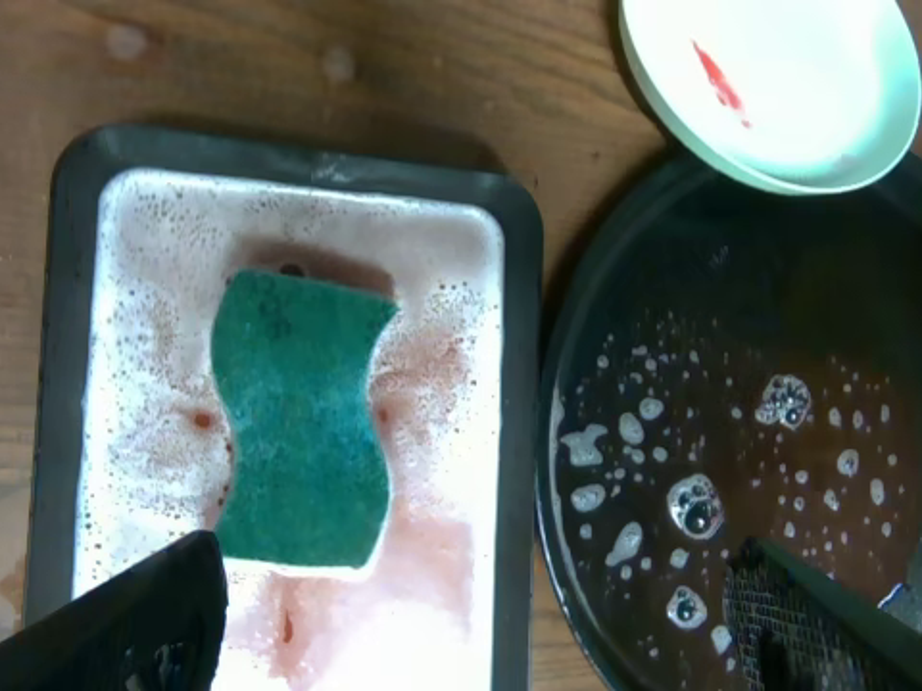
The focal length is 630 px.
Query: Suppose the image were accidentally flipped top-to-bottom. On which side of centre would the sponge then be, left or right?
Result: left
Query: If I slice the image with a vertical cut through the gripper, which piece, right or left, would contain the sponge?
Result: left
